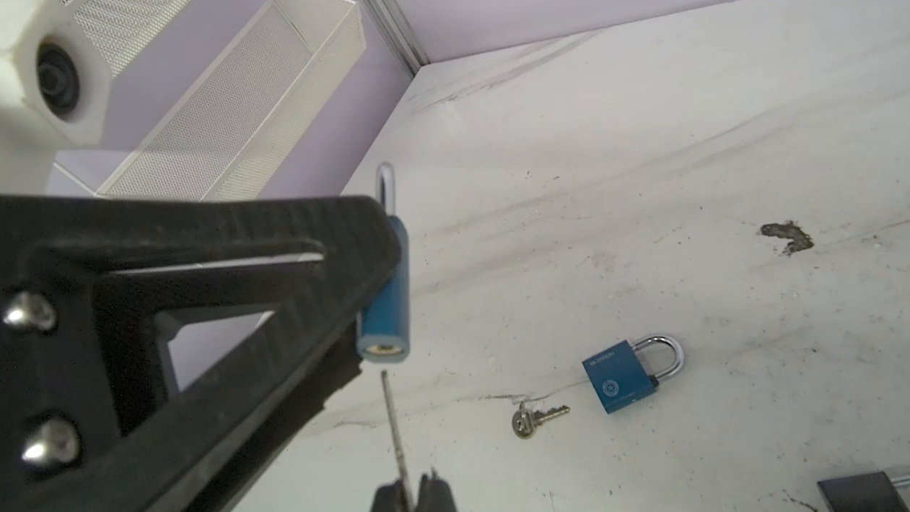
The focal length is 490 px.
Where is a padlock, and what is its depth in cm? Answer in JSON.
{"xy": [620, 380], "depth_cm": 32.5}
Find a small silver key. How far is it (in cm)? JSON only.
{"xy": [525, 419], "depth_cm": 36.1}
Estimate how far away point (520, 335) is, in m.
0.405
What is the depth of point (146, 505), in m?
0.069
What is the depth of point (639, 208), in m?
0.414
